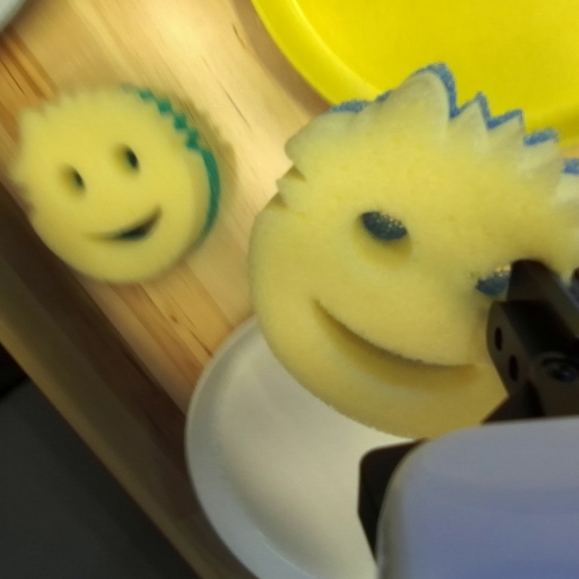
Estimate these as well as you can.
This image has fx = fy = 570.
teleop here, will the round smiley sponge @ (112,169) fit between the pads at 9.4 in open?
yep

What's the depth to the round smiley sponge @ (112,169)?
I'd say 11.5 in.

